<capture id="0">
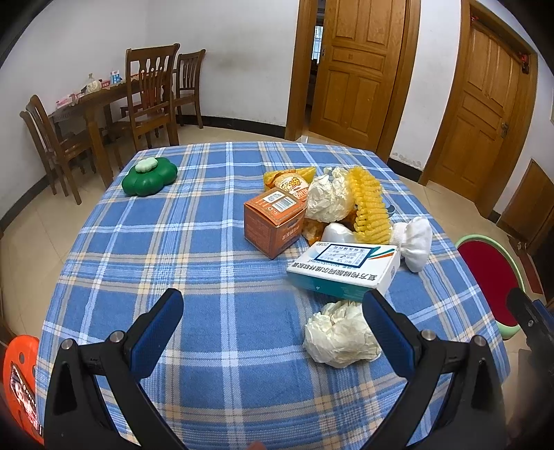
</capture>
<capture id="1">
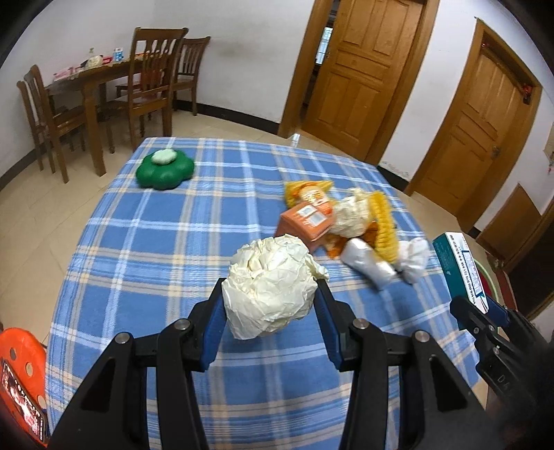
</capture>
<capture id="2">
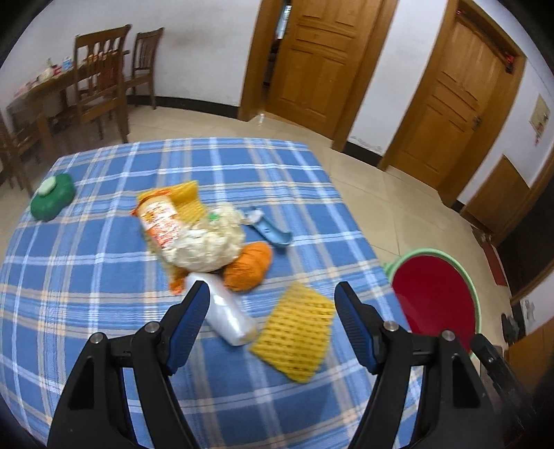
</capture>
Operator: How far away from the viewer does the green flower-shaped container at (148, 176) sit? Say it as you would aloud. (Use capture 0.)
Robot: Eleven inches.
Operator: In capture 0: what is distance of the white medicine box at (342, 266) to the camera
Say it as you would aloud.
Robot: Six inches.
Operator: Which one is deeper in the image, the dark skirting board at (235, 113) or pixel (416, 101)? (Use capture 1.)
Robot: The dark skirting board at (235, 113).
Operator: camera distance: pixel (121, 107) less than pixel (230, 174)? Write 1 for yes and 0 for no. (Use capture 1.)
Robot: 0
